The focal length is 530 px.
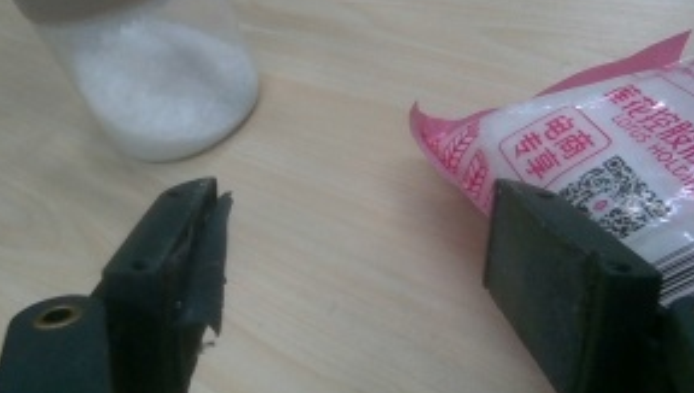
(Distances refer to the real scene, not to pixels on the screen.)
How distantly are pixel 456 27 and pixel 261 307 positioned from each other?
0.173m

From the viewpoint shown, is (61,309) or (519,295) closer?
(61,309)

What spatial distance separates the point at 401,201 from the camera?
0.202 m

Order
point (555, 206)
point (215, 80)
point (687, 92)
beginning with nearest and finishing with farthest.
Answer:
point (555, 206), point (687, 92), point (215, 80)

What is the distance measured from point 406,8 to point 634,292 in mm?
246

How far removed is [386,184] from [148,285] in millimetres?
150

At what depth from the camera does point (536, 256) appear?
8.6 centimetres

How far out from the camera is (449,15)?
0.275 meters

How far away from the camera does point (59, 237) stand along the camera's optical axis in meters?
0.222

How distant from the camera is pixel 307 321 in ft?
0.576

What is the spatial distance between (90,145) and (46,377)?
0.769ft

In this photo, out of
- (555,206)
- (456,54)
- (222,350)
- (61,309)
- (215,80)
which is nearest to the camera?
(61,309)

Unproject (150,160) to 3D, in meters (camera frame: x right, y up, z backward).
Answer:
(-0.092, 0.017, -0.238)

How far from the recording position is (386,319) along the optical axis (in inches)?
6.75

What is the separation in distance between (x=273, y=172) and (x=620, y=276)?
0.556 ft

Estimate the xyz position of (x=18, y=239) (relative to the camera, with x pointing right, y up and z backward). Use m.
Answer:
(-0.149, -0.020, -0.226)

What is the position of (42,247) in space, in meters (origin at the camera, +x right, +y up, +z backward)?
(-0.134, -0.022, -0.220)

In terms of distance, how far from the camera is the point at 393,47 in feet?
0.873

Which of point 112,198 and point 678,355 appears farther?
point 112,198

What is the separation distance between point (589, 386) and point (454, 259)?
10.7 centimetres

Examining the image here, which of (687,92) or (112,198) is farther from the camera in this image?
(112,198)

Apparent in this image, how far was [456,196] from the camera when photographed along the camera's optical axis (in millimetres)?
199

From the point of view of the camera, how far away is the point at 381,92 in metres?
0.245
